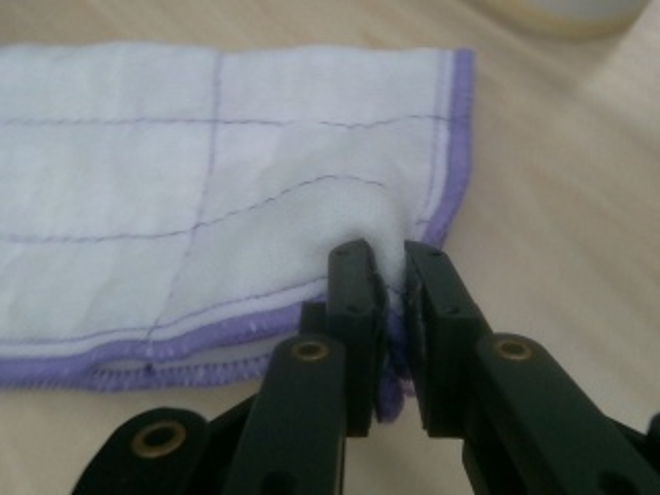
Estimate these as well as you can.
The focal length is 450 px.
Q: distance the purple hem located at [450, 155] and the spot at pixel [21, 347]
Use inches. Return JSON.
A: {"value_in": 5.4}
Q: What depth does the camera see the purple hem located at [450, 155] at? Use inches. Return JSON.
A: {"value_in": 5.6}
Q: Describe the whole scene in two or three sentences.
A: A black two-fingered gripper is closed around the corner of a white cloth with purple edging and purple stitched lines. The cloth lies on a pale, wood-like surface. Part of a pale rounded object shows at the top right edge of the view.
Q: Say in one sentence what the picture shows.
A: The picture shows a robot gripper pinching a light-coloured fabric on a tabletop.
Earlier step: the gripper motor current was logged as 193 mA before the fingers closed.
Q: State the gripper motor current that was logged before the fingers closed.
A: The logged gripper motor current was 193 mA.
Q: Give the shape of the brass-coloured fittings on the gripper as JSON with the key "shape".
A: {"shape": "round"}
